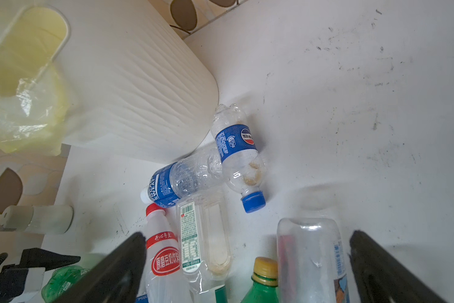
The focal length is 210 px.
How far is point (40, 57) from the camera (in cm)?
18.8
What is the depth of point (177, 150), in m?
0.37
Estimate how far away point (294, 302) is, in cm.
19.9
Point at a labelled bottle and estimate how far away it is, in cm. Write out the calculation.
Pixel: (191, 175)
Opposite edges: (177, 161), (192, 193)
Apparent size = √((192 - 177)² + (193 - 161)²) = 35 px
Real size ≈ 5.3 cm
Distance from the camera = focal length × real size / apparent size = 210 × 5.3 / 35 = 31.8 cm
